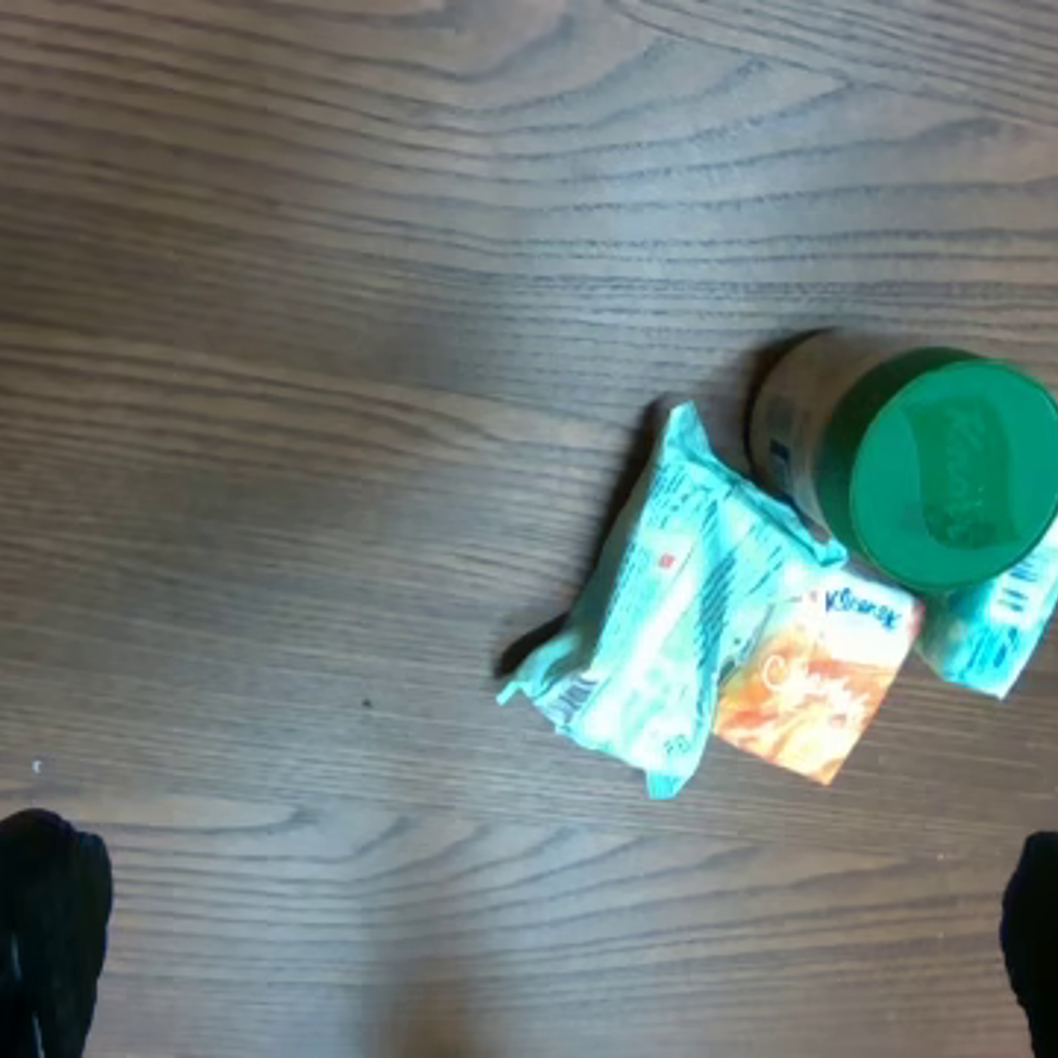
Operator: Find the jar and give the pixel.
Robot: (947, 456)
